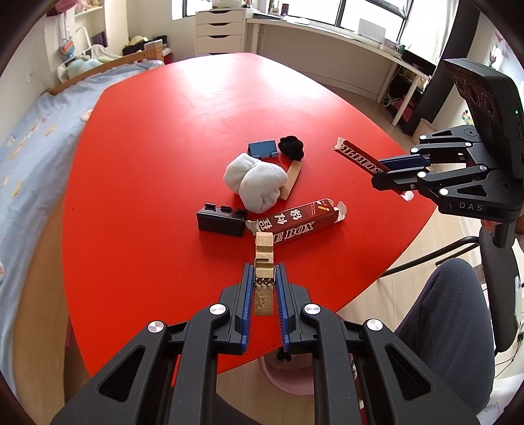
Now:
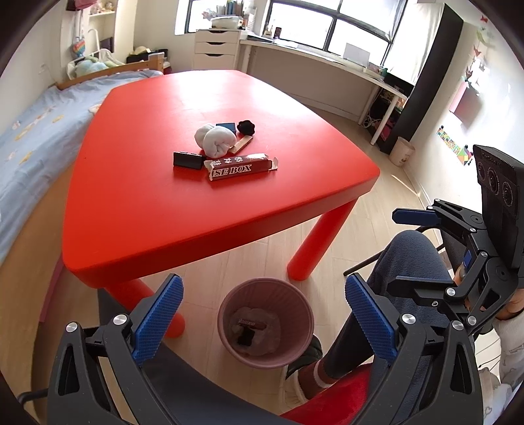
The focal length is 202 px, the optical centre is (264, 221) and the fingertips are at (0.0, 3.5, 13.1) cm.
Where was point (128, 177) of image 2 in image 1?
[138, 246]
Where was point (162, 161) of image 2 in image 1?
[181, 213]
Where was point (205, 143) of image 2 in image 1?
[244, 193]
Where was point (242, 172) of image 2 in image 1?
[302, 233]
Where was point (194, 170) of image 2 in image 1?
[233, 238]
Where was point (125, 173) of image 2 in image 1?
[133, 237]
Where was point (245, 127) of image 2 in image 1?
[292, 147]
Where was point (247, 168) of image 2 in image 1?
[309, 226]
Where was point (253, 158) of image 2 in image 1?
[316, 209]
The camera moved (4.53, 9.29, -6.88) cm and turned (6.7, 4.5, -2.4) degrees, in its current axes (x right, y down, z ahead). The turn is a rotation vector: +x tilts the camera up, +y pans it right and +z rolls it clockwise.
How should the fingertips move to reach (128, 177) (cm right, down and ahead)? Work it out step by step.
Same point in image 1: (138, 246)
Lens distortion: too large to triangulate
Estimated depth ≈ 21.0 cm
Right of the camera ≈ -17.3 cm
Down from the camera ≈ -5.7 cm
From the fingertips = (right, down, depth) - fingertips = (-17.3, -5.7, 21.0) - (0.0, 3.5, 13.1) = (-17.3, -9.2, 7.9) cm
Between the fingers? no
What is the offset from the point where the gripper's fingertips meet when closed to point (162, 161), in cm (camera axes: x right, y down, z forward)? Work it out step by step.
Same point in image 1: (181, 213)
Lens distortion: too large to triangulate
Estimated depth ≈ 23.7 cm
Right of the camera ≈ -13.7 cm
Down from the camera ≈ -8.2 cm
From the fingertips = (right, down, depth) - fingertips = (-13.7, -8.2, 23.7) - (0.0, 3.5, 13.1) = (-13.7, -11.7, 10.6) cm
Between the fingers? no
